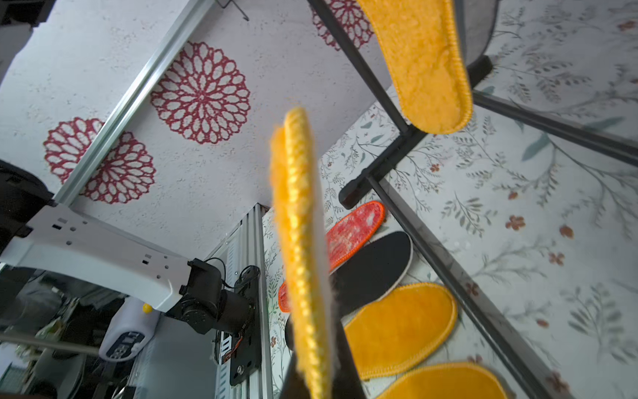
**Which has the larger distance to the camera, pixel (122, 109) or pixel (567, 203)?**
Pixel (122, 109).

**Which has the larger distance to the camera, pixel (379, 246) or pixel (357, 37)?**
Pixel (357, 37).

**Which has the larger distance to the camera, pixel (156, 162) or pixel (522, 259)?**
Pixel (156, 162).

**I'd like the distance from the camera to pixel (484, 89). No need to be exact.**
Approximately 0.38 metres.

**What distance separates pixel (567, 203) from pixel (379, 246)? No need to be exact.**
Approximately 0.20 metres.

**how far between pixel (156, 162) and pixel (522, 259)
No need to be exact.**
Approximately 0.72 metres.

